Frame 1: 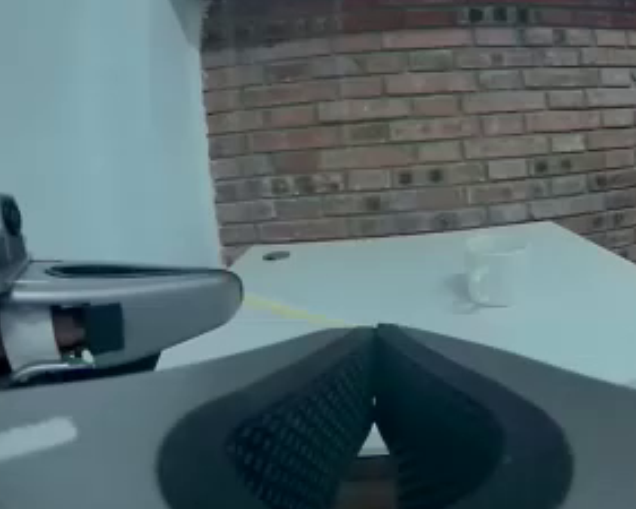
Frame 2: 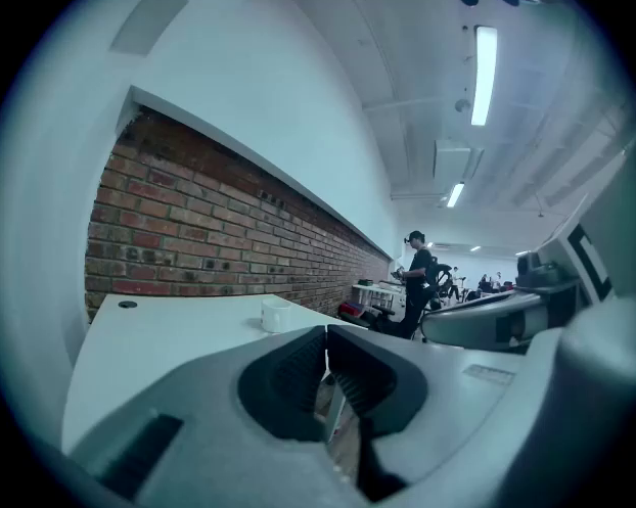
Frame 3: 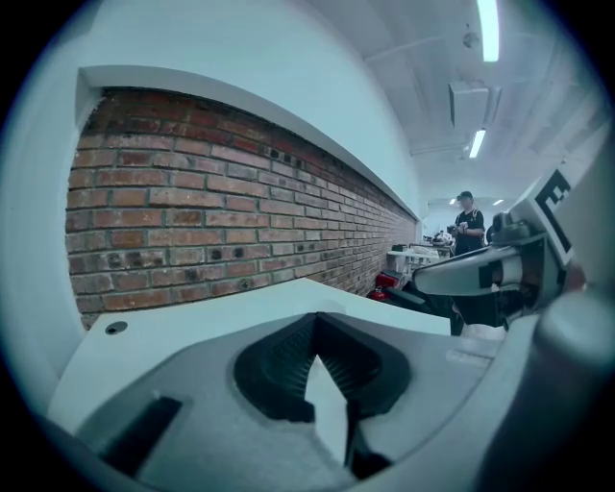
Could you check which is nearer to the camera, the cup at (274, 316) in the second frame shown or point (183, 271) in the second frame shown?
the cup at (274, 316) in the second frame shown
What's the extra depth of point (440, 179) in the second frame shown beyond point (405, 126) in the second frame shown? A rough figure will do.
55 cm
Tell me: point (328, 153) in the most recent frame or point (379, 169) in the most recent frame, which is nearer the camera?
point (328, 153) in the most recent frame
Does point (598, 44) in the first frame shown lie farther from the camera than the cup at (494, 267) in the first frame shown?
yes
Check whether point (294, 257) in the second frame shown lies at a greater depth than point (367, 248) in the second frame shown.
no
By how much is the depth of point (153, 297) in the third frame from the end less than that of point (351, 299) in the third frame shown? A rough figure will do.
34 cm
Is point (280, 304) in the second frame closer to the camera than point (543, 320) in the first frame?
no
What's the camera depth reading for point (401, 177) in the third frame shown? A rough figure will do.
164 cm
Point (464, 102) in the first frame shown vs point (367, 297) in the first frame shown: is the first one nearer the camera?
no
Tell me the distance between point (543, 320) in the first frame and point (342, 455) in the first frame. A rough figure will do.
44 cm
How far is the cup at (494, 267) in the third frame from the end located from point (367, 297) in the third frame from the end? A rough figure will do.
22 cm
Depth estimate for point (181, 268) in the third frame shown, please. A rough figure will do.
35 cm
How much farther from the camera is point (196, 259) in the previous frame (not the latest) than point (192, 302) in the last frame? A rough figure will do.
19 cm
